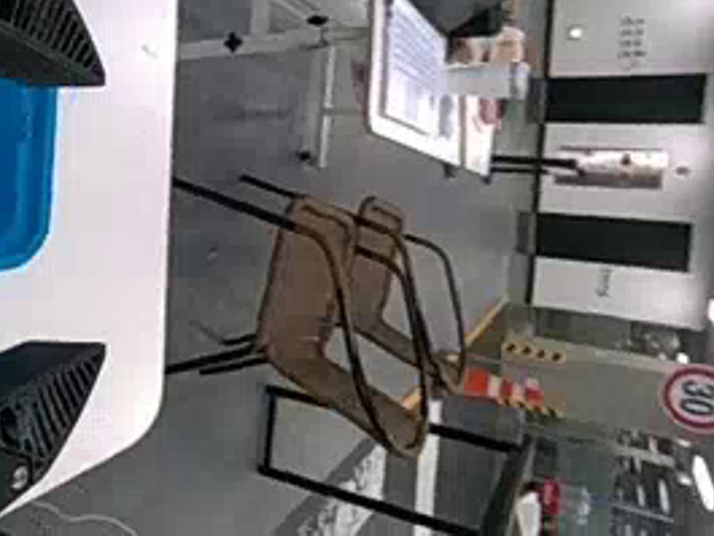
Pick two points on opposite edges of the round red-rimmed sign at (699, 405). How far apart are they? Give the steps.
True size ≈ 46.2 cm
Edge pixels: (699, 367), (699, 432)
Apparent size = 432 − 367 = 65 px
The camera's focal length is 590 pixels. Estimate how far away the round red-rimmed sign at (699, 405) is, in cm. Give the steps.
Depth = focal length × true size ÷ apparent size = 590 × 46.2 ÷ 65 = 419.4 cm
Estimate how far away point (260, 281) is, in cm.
214.4
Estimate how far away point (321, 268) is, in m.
1.617
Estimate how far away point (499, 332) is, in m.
7.645
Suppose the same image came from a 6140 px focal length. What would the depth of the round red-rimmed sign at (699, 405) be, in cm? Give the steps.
Depth = focal length × true size ÷ apparent size = 6140 × 46.2 ÷ 65 = 4364.1 cm
